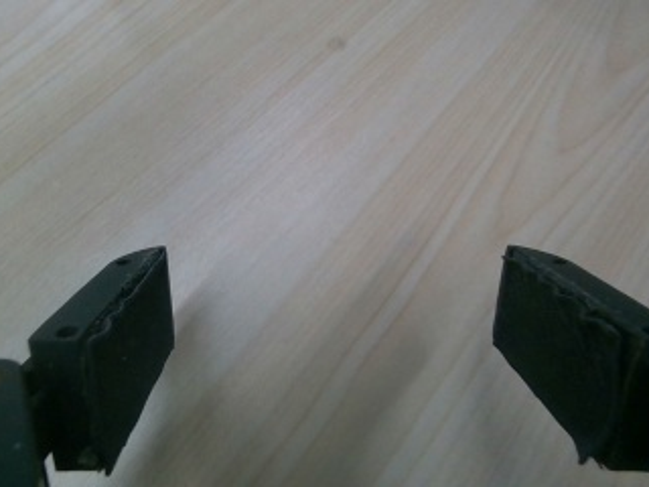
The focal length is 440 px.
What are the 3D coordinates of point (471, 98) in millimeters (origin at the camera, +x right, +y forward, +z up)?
(49, 152, 49)

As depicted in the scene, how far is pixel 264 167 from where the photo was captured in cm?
13.2

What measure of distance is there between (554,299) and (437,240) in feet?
0.19

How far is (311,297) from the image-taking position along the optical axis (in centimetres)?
12.1

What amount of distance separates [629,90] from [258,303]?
152 mm

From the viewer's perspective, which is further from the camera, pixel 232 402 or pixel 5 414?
pixel 232 402

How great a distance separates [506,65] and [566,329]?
11.8 centimetres

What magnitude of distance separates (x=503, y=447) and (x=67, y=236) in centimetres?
12.8

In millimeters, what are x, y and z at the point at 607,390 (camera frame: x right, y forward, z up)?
(40, 66, -21)

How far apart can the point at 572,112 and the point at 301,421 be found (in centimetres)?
13.6

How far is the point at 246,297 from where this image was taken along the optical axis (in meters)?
0.12

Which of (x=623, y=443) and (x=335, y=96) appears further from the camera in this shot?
(x=335, y=96)

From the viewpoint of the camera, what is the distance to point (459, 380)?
0.12 meters

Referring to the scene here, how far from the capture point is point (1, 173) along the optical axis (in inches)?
4.65

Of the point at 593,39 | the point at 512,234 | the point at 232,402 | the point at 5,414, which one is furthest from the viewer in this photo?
the point at 593,39

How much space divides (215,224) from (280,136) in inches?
1.37

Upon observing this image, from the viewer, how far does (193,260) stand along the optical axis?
4.69 inches

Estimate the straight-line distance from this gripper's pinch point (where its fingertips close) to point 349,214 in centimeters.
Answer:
2.4

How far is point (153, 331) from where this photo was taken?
0.08 meters

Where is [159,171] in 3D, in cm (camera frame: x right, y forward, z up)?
(-4.9, 12.6, 2.1)

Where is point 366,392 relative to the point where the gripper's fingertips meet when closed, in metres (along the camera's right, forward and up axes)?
(0.010, 0.001, -0.031)

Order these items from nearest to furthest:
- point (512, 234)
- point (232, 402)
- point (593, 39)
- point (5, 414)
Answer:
point (5, 414)
point (232, 402)
point (512, 234)
point (593, 39)

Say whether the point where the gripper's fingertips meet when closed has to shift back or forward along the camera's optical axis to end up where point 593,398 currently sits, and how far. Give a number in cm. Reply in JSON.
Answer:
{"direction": "back", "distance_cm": 4.4}

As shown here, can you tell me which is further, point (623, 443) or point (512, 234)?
point (512, 234)

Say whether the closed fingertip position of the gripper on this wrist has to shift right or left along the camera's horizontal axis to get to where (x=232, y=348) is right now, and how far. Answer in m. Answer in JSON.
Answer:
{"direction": "left", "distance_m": 0.025}

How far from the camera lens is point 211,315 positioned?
4.53 inches

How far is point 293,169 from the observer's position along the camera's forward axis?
5.23 inches
